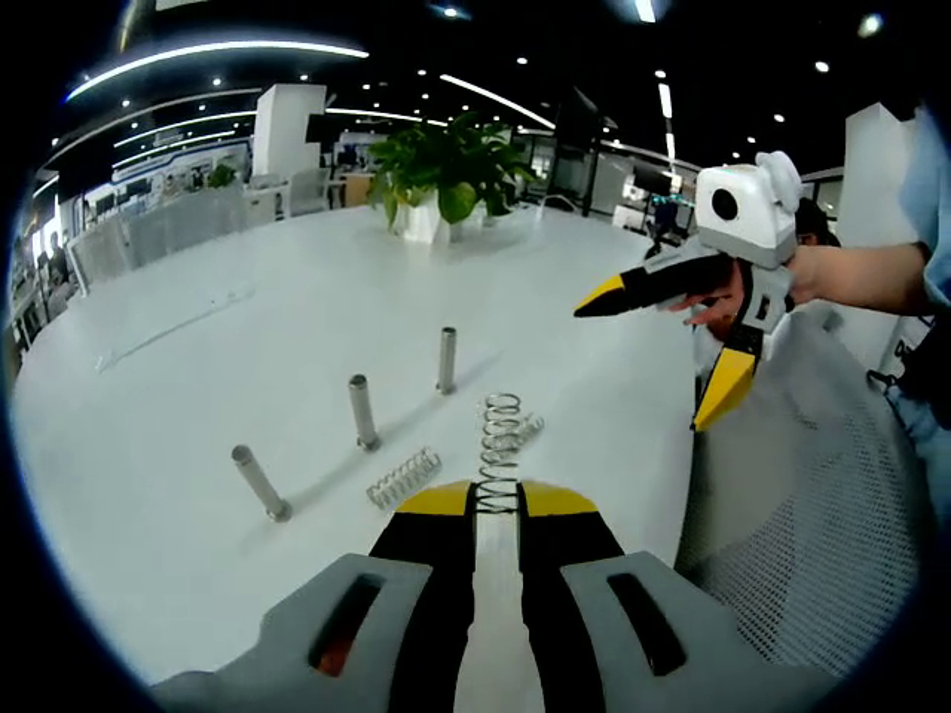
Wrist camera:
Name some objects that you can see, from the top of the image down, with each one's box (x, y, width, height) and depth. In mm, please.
green potted plant: [370, 113, 165, 129], 520 mm
gray mesh chair: [290, 168, 40, 49], 2361 mm
metal pin: [437, 327, 19, 68], 239 mm
metal pin: [349, 374, 31, 78], 196 mm
metal pin: [232, 444, 59, 79], 135 mm

